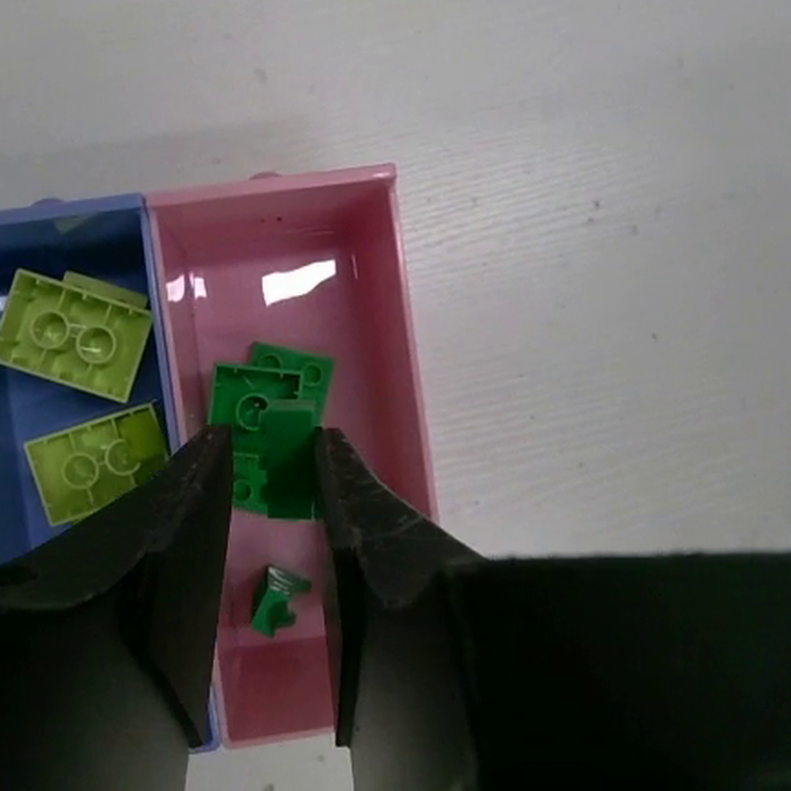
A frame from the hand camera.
Getting the tiny lime green brick at 64,334 to the pink bin at 283,261 means moving it which way on screen, right or left?
[1] left [2] right
2
Is the measured width of the tiny lime green brick at 64,334 above 0.8 in?
[1] No [2] Yes
2
